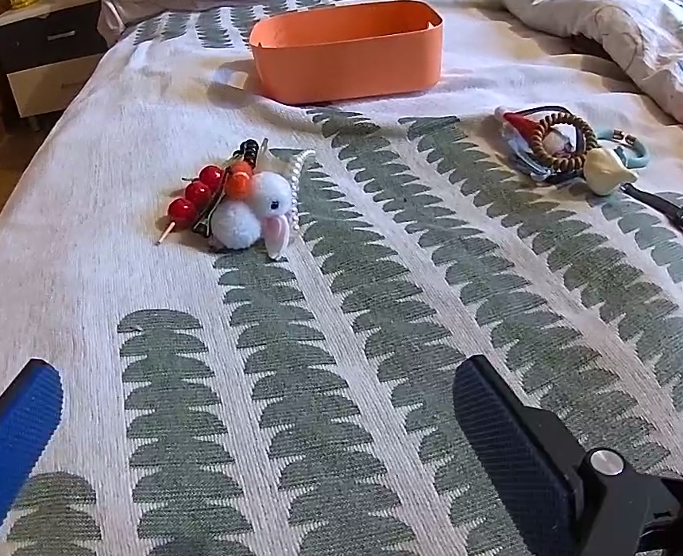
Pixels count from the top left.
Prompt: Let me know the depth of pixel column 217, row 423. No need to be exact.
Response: 217 mm

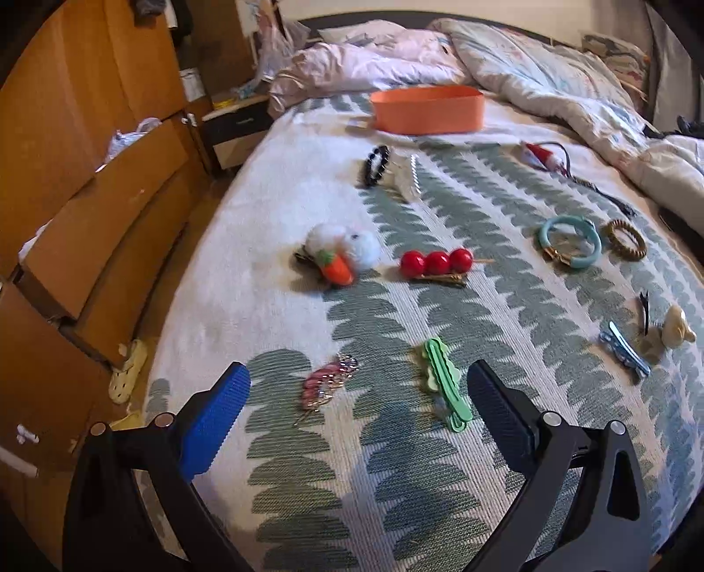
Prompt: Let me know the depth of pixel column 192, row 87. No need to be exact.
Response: 1107 mm

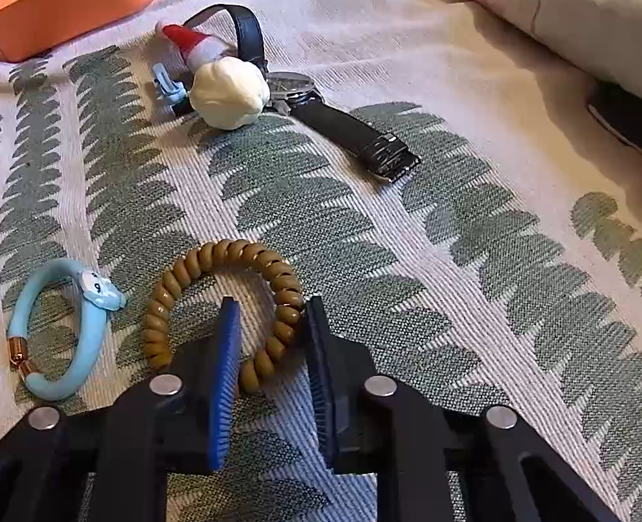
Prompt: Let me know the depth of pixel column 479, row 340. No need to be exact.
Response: 129 mm

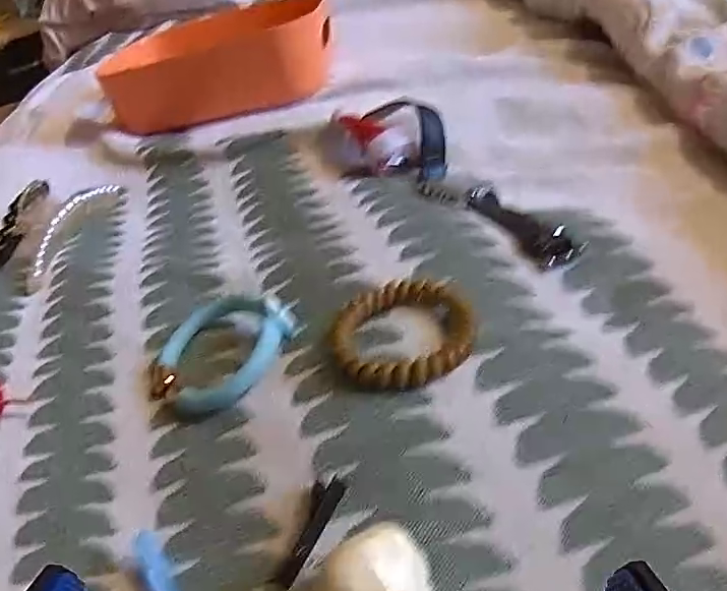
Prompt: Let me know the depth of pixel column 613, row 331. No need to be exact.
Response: 241 mm

